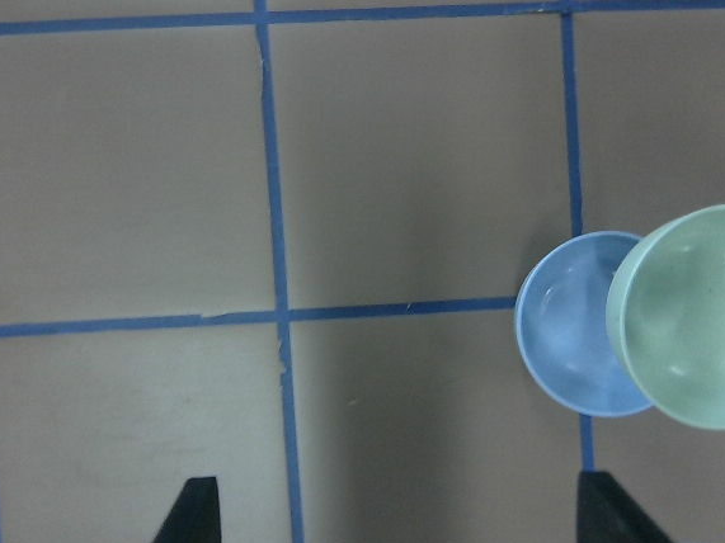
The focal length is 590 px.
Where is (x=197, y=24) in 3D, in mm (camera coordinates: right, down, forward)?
(-129, -194, 460)

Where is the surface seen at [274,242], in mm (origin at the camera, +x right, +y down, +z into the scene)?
(-70, -23, 466)

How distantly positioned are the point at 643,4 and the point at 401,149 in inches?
9.01

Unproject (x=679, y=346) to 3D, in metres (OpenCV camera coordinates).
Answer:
(0.221, 0.053, 0.416)

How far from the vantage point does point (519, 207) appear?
1.570ft

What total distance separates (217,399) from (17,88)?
0.29m

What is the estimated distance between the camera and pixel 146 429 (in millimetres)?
462

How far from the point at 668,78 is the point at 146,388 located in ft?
1.60

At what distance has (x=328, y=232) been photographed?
469 millimetres

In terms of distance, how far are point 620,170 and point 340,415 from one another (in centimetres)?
30.0

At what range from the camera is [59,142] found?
0.46 metres

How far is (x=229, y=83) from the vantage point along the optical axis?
46.2 cm

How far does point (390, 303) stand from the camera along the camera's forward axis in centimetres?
47.3

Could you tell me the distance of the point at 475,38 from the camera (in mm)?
473

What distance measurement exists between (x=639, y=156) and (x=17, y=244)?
0.50 metres

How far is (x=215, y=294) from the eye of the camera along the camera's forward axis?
18.26 inches

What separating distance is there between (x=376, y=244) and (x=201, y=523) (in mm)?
356

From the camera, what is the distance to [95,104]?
0.46 metres
